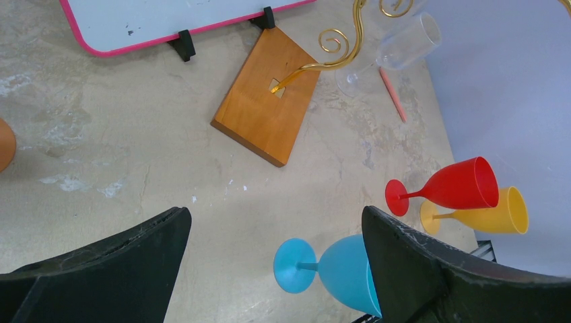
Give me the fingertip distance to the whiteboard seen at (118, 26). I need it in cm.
29.2
